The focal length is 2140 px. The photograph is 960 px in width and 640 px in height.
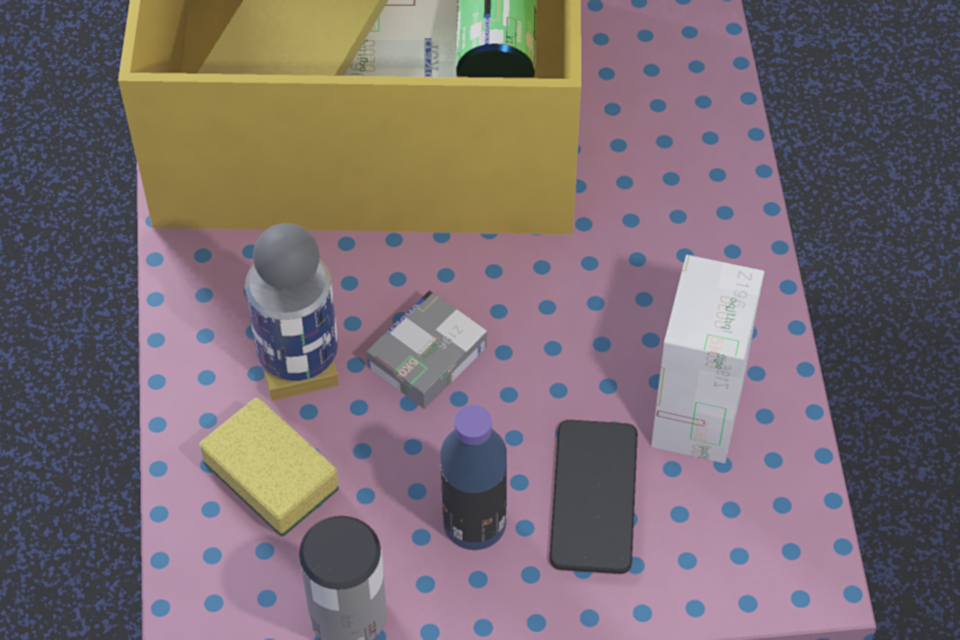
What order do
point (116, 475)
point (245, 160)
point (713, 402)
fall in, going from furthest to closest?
point (116, 475)
point (245, 160)
point (713, 402)

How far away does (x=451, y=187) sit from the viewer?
1.975 m

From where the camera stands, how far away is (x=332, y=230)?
203.6 cm

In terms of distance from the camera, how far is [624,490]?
187.4 cm

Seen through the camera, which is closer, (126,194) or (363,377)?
(363,377)

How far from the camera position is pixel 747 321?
1.771m

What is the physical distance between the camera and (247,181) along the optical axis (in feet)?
6.476

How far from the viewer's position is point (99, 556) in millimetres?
2855

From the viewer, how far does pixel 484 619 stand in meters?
1.816

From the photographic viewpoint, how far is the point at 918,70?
3.301m

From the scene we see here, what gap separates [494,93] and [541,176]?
0.126m

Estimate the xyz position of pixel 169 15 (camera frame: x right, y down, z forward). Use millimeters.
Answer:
(-299, -293, 2066)

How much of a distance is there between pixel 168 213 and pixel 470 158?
11.81 inches

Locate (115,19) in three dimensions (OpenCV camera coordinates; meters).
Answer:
(-0.572, -0.472, 3.366)

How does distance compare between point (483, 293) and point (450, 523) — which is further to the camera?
point (483, 293)

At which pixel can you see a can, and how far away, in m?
(496, 39), 1.978 m

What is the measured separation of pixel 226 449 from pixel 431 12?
50.5 cm

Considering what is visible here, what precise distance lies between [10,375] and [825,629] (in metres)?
1.542
